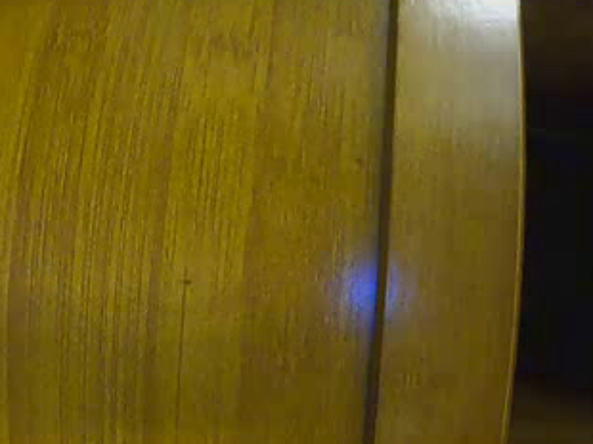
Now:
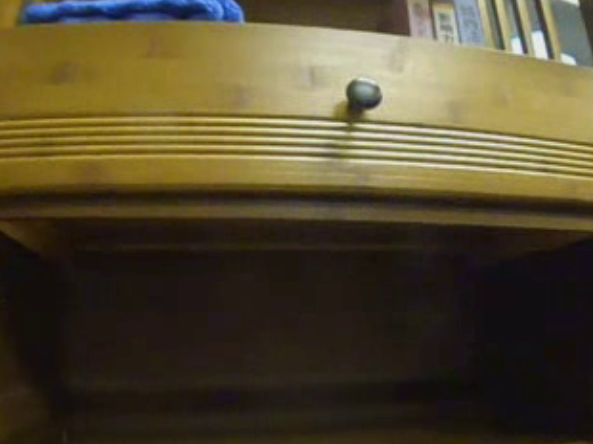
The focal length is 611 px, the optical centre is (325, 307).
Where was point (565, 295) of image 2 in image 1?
out of view
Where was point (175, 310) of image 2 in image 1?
hidden
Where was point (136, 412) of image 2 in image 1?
hidden
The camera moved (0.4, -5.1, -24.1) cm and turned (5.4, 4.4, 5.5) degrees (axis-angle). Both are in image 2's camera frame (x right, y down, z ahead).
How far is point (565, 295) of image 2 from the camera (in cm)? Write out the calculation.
Match in image 1: out of view, so can't triangulate
Depth ~ 62.2 cm
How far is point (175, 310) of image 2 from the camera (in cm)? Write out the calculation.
Match in image 1: hidden, so can't triangulate
Depth ~ 76.9 cm
